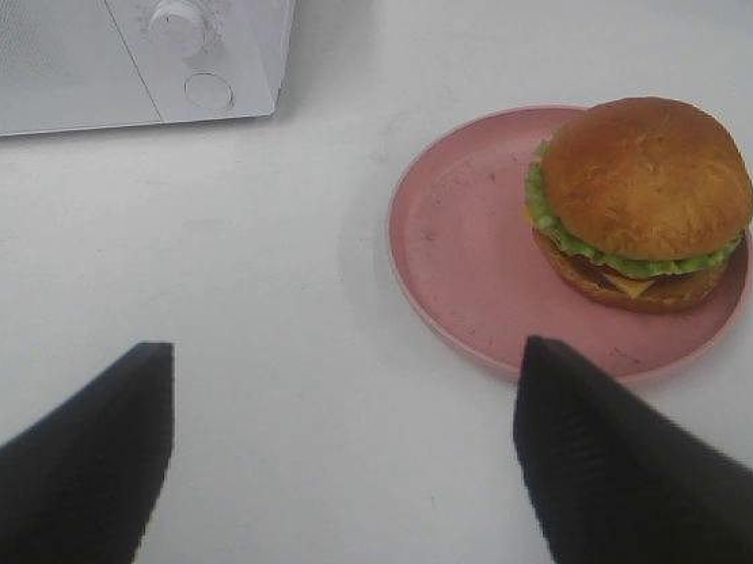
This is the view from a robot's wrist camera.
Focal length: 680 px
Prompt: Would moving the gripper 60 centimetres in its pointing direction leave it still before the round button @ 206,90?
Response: no

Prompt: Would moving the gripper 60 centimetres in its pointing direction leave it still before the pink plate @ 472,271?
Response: no

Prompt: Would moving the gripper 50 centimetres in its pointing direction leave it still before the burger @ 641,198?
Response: no

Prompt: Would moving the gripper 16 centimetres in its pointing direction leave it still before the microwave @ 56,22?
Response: yes

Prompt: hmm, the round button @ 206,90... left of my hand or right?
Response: left

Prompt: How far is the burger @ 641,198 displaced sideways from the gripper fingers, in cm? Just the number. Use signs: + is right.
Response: +14.9

